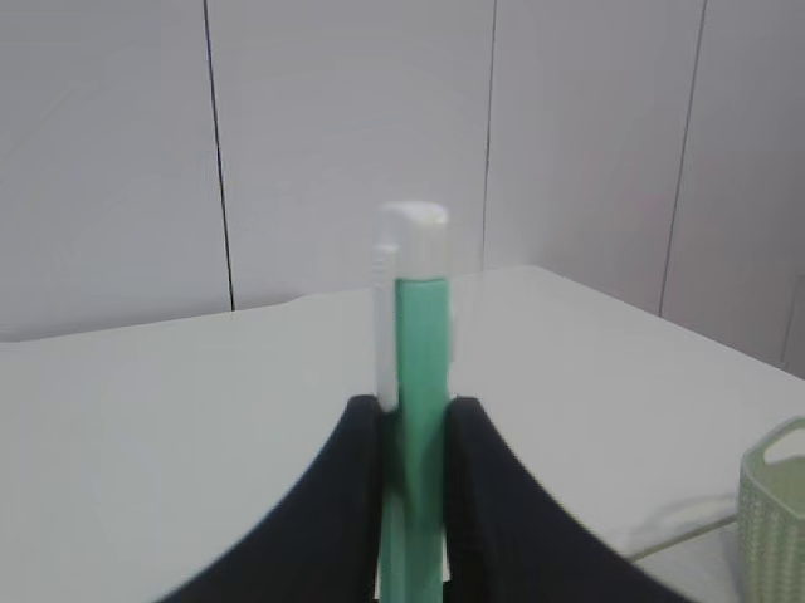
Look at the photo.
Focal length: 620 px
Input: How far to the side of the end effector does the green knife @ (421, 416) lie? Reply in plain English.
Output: Estimate: 1 mm to the right.
